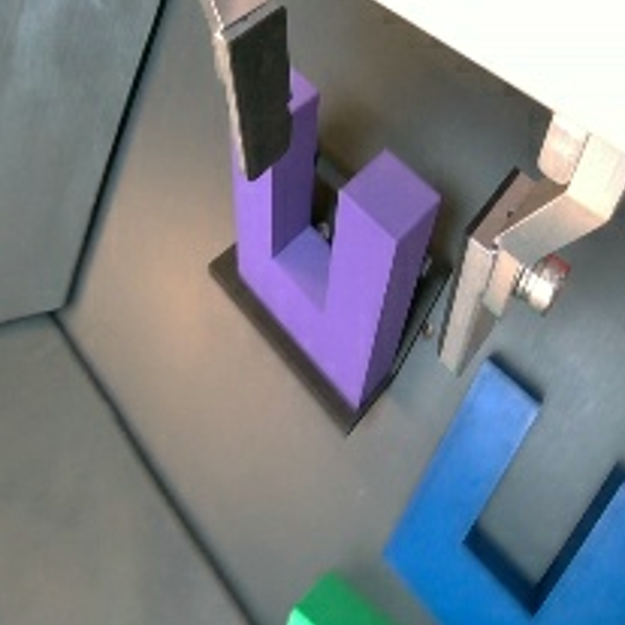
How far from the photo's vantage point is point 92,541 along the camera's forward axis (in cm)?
34.6

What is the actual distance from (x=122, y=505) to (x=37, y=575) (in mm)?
64

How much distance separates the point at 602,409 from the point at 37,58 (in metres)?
0.41

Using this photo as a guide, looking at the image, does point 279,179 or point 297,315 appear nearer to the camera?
point 279,179

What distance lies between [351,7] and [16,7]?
240 millimetres

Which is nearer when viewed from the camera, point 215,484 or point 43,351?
point 215,484

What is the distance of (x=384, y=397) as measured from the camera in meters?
0.28

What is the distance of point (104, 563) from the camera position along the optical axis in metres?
0.34

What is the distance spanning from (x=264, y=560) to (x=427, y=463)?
13.3 cm

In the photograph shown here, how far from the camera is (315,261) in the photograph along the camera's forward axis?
257 millimetres

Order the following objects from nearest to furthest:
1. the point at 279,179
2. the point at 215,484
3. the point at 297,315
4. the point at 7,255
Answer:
the point at 279,179 < the point at 297,315 < the point at 215,484 < the point at 7,255

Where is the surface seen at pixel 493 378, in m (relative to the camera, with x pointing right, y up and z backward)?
(0.086, -0.024, -0.221)

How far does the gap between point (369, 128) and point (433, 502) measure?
16.4 cm

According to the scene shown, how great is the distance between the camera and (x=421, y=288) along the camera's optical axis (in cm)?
26.2

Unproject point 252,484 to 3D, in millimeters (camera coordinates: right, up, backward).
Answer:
(-42, -91, -329)

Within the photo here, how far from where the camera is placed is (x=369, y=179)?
7.61 inches

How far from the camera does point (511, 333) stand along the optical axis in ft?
0.80

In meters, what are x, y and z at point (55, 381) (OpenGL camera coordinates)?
(-0.218, -0.045, -0.403)

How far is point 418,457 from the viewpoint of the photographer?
0.27 meters

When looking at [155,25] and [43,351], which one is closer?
[155,25]

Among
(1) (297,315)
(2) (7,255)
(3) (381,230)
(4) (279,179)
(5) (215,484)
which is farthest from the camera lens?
(2) (7,255)

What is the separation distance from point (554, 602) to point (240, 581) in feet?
0.70

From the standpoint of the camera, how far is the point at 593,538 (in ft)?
0.66
